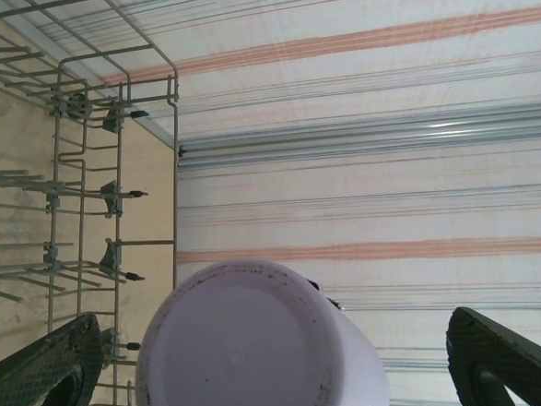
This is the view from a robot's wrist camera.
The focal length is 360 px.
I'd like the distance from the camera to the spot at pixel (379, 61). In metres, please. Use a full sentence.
The scene depth at the spot at pixel (379, 61) is 0.567 m.
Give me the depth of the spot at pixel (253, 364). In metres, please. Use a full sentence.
The depth of the spot at pixel (253, 364) is 0.097 m.
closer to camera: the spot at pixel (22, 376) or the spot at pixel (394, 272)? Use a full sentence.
Of the spot at pixel (22, 376) and the spot at pixel (394, 272), the camera is closer to the spot at pixel (22, 376).
